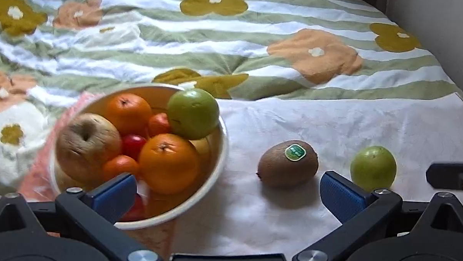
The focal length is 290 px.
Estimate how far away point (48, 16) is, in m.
1.026
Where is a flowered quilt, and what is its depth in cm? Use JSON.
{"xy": [14, 56], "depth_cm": 80.8}
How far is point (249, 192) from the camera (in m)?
0.284
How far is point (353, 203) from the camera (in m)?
0.104
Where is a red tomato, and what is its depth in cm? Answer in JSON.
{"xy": [134, 143], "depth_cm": 29.0}
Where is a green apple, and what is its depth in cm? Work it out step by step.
Location: (191, 110)
Edge pixels: (168, 118), (218, 109)
Span in the image = sqrt((218 - 168)^2 + (118 - 109)^2) = 51 px
Physical span ≈ 5.2 cm
Distance = focal length * physical span / span in the image = 290 * 5.2 / 51 = 29.6 cm
